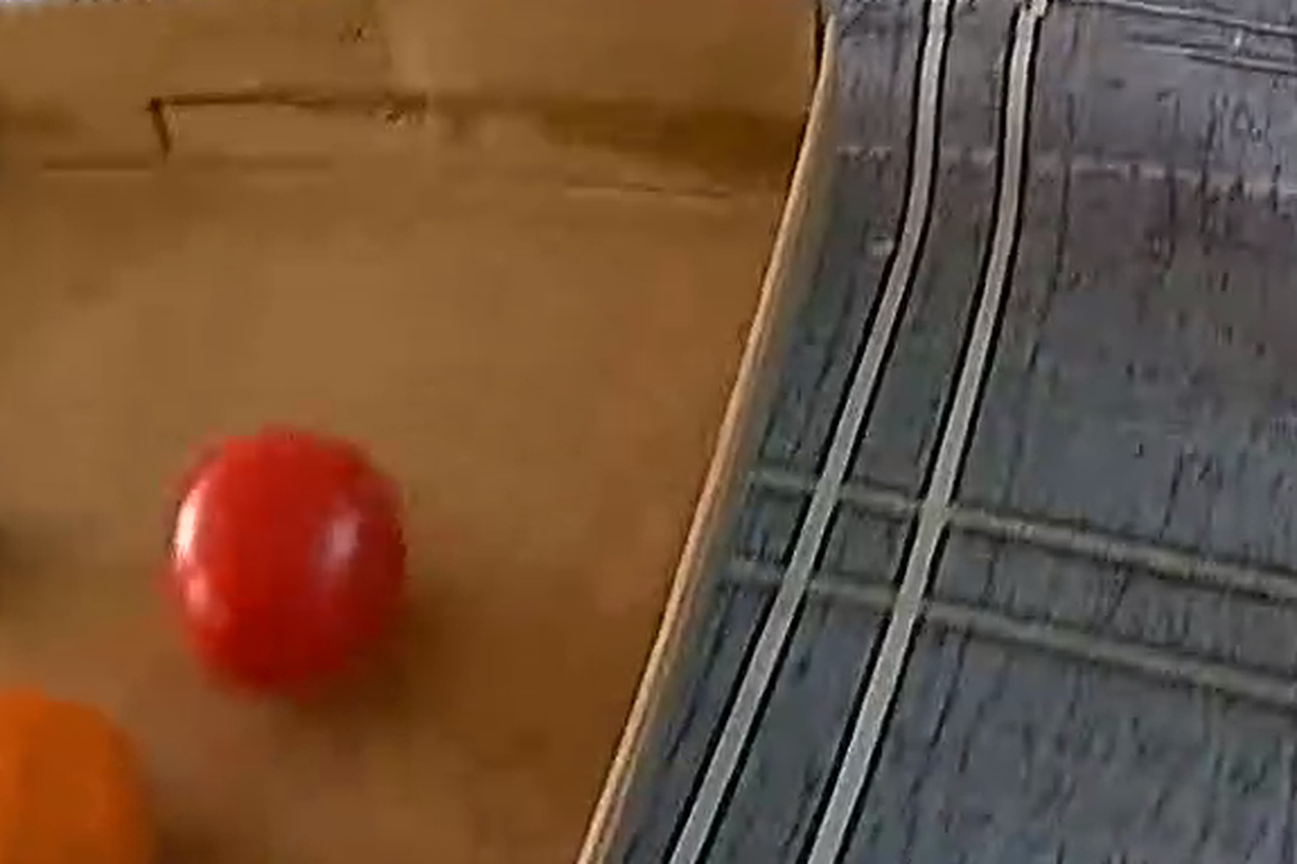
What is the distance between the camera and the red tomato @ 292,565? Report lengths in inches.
6 in
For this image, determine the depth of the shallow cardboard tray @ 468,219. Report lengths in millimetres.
219 mm
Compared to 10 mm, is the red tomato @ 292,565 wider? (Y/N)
Y
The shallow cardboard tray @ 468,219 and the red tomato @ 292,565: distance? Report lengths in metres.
0.09 m
